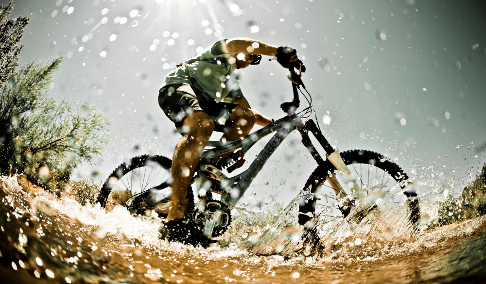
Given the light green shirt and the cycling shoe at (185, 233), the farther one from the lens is the light green shirt.
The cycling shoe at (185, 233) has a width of 0.11 meters.
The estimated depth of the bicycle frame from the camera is 1.43 meters.
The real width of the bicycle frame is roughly 0.17 meters.
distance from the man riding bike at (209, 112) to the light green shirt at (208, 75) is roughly 0.22 meters
